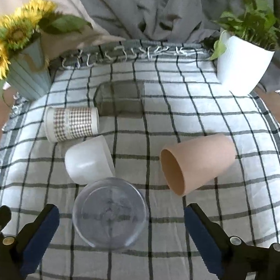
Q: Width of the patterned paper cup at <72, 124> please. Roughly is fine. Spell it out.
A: six centimetres
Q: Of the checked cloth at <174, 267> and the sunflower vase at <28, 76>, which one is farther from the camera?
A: the sunflower vase
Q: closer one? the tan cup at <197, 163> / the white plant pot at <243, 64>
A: the tan cup
